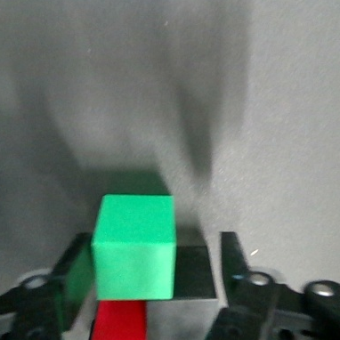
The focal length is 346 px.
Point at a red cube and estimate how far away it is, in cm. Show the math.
Pixel: (121, 323)
Endpoints: (93, 322), (146, 322)
Size in pixels = 146 - 93 = 53 px
Real size ≈ 2.3 cm
Depth = focal length × real size / size in pixels = 346 × 2.3 / 53 = 15.0 cm
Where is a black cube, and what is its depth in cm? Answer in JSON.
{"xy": [189, 272], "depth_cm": 15.7}
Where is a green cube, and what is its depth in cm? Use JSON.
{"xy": [134, 246], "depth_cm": 13.0}
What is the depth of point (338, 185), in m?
0.178
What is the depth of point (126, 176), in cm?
17.0
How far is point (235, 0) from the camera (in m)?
0.136
